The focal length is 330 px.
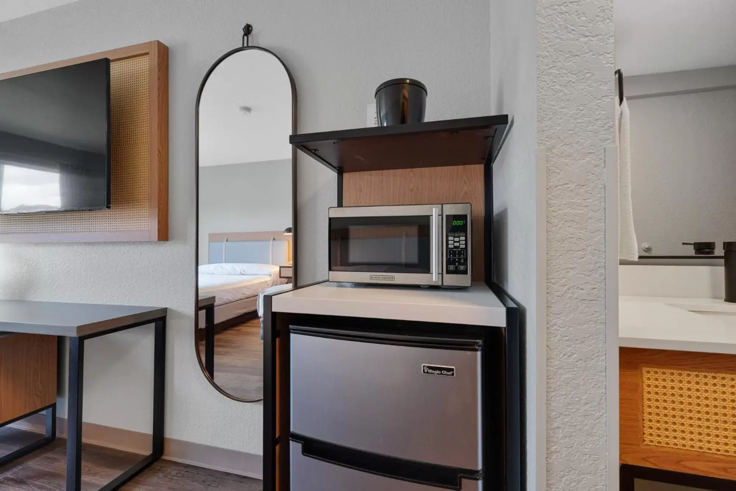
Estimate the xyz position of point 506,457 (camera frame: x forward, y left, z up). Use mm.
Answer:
(777, -326, -500)

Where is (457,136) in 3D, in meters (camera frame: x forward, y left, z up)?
(1.03, -0.28, 0.34)

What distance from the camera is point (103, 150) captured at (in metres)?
1.68

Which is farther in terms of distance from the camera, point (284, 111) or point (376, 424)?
point (284, 111)

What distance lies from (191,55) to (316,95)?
30.0 inches

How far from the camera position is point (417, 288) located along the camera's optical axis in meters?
1.14

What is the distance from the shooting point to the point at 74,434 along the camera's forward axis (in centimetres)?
131

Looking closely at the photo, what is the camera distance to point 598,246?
583mm

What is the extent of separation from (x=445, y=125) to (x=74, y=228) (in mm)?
2144

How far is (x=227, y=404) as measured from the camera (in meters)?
1.64

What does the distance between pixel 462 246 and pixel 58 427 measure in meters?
2.61

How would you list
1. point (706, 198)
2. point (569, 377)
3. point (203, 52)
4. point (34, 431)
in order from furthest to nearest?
point (34, 431)
point (203, 52)
point (706, 198)
point (569, 377)

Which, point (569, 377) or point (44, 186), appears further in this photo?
point (44, 186)

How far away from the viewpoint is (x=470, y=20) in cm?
140

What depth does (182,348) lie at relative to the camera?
1727mm

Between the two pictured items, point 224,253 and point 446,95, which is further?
point 224,253

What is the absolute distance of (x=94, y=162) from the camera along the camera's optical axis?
5.58ft

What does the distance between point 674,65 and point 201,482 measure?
283 centimetres

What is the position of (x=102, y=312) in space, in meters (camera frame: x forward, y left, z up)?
(1.62, 1.30, -0.33)

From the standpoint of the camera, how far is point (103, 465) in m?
1.68

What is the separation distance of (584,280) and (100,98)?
223 centimetres

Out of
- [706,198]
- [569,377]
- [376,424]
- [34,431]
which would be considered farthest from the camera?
[34,431]

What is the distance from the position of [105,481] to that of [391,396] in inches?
64.7
